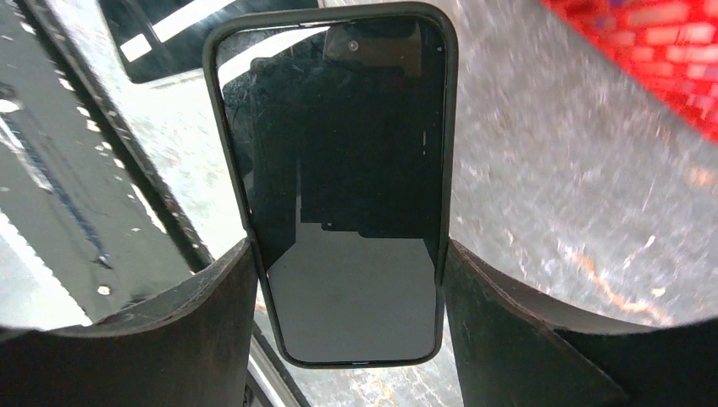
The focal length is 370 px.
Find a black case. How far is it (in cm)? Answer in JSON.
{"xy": [292, 20], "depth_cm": 10.1}
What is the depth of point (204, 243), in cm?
30.3
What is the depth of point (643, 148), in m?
0.262
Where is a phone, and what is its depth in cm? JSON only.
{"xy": [333, 78], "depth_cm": 10.8}
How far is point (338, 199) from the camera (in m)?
0.129
